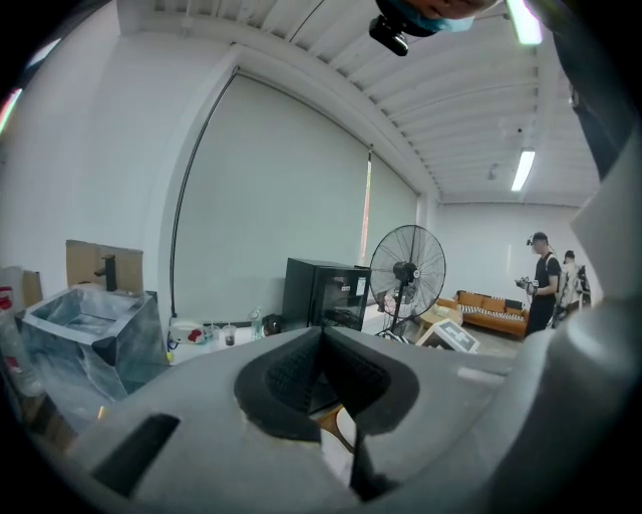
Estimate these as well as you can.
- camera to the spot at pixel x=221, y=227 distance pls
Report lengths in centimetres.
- 94.6 centimetres.
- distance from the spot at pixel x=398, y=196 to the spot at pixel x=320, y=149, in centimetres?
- About 167.4 centimetres.
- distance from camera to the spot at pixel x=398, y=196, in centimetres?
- 236.0 centimetres from the camera.
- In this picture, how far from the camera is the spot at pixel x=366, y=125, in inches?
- It's roughly 58.0 inches from the lens.
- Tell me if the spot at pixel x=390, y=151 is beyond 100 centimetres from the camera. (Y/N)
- Y
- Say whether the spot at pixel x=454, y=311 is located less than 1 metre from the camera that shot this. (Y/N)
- N
